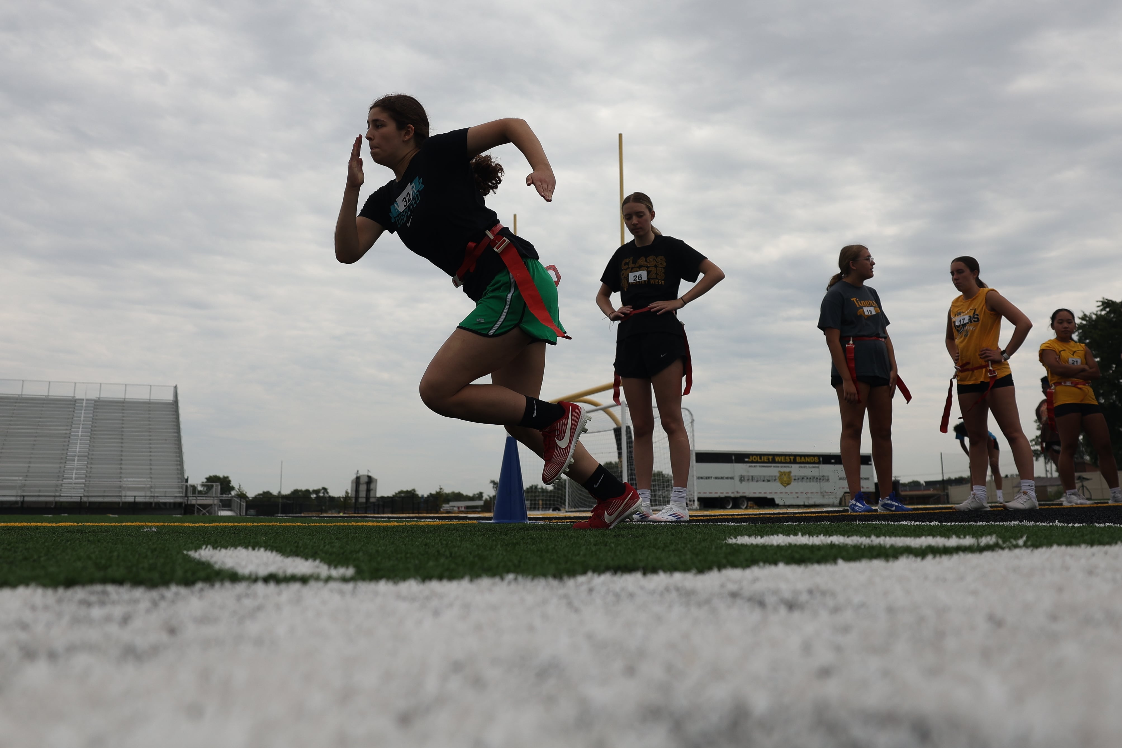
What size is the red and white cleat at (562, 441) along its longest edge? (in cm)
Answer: 29
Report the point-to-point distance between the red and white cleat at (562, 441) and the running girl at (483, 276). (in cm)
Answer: 62
